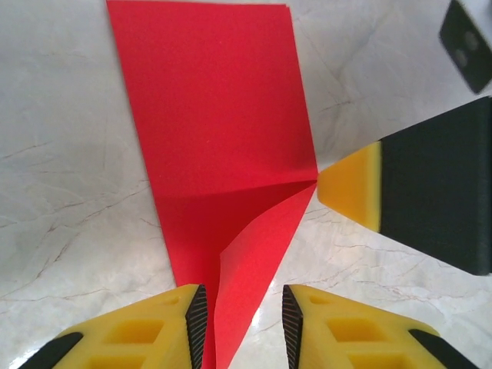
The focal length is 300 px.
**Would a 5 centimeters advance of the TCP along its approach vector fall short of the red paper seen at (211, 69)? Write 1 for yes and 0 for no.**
1

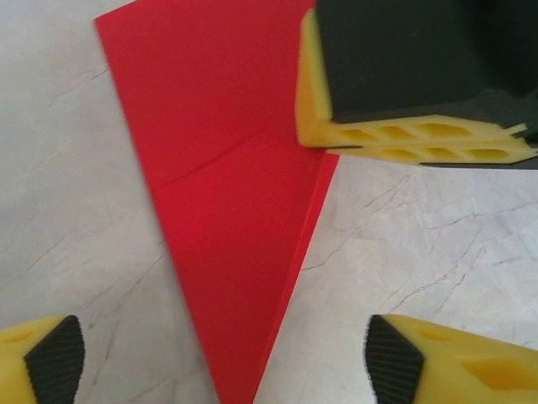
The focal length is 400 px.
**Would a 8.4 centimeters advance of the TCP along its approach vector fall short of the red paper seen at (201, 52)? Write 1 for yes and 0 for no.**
1

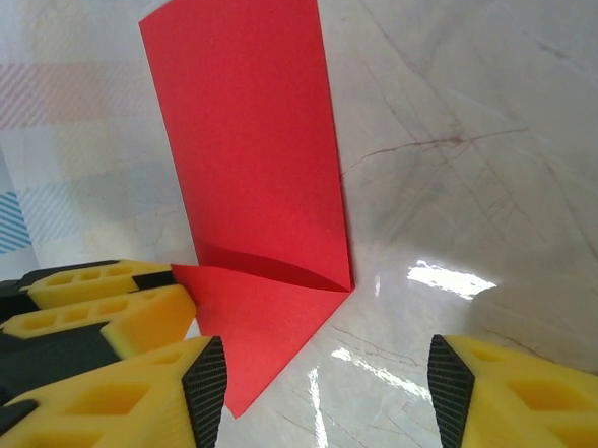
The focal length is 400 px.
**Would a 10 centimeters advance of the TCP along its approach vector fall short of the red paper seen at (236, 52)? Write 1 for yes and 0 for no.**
0

